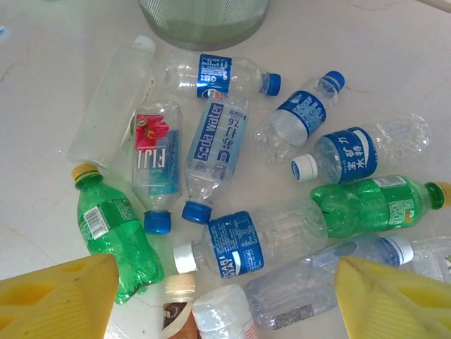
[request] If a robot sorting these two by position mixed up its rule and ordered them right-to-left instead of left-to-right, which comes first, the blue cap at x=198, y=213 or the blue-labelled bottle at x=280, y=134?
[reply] the blue-labelled bottle
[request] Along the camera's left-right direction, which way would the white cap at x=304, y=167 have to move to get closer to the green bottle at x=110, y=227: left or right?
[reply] left
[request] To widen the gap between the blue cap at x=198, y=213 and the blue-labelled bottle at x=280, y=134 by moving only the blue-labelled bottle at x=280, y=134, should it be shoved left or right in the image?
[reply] right
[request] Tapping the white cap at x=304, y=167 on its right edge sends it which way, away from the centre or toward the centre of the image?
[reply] toward the centre
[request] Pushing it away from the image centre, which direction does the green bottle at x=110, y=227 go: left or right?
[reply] left
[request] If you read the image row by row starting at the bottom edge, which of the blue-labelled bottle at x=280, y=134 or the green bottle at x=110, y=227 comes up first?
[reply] the green bottle
